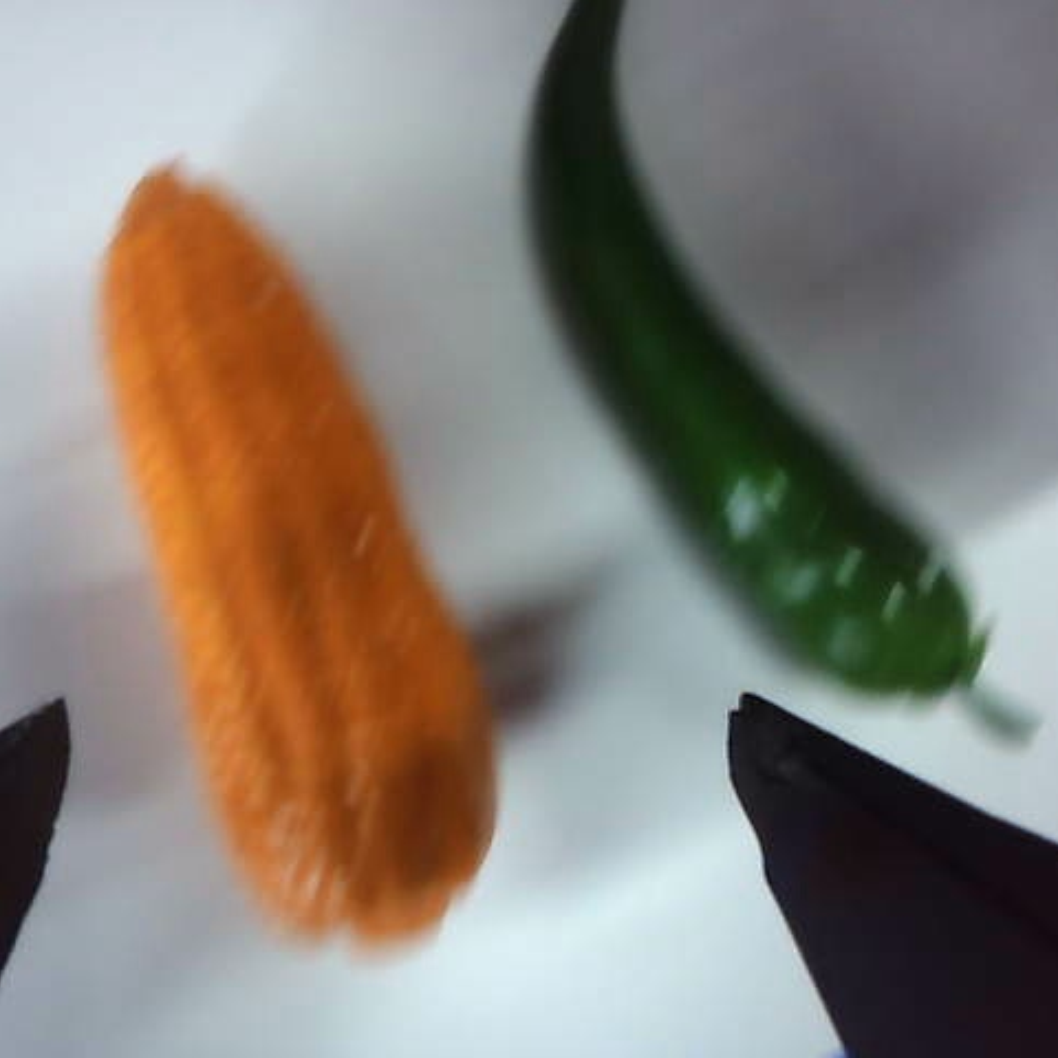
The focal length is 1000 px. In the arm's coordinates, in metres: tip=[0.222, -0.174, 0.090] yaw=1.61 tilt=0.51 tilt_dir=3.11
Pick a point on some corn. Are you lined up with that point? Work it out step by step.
Corn: at (298, 660)
Where the gripper would land: (397, 727)
Error right in the image ≈ -0.016 m
Error up in the image ≈ 0.011 m
Image right, in the arm's axes = (cos(yaw), sin(yaw)) = (cos(1.61), sin(1.61)) = (-0.039, 0.999)
Image up, in the arm's axes = (-sin(yaw), cos(yaw)) = (-0.999, -0.039)
Move = error right × image right + error up × image up = -0.016 × (-0.039, 0.999) + 0.011 × (-0.999, -0.039) = (-0.010, -0.016) m
Target = tip + move = (0.222, -0.174) + (-0.010, -0.016) = (0.212, -0.190) m
Length of the move = √((-0.010)² + (-0.016)²) = 0.019 m
Lined up (within 0.02 m)? 0.019 < 0.02, so yes
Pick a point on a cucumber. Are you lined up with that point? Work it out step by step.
Cucumber: at (717, 441)
Where the gripper would land: (397, 727)
Error right in the image ≈ 0.059 m
Error up in the image ≈ 0.051 m
Image right, in the arm's axes = (cos(yaw), sin(yaw)) = (cos(1.61), sin(1.61)) = (-0.039, 0.999)
Image up, in the arm's axes = (-sin(yaw), cos(yaw)) = (-0.999, -0.039)
Move = error right × image right + error up × image up = 0.059 × (-0.039, 0.999) + 0.051 × (-0.999, -0.039) = (-0.053, 0.057) m
Target = tip + move = (0.222, -0.174) + (-0.053, 0.057) = (0.169, -0.117) m
Length of the move = √((-0.053)² + 0.057²) = 0.078 m
Lined up (within 0.02 m)? 0.078 ≥ 0.02, so no
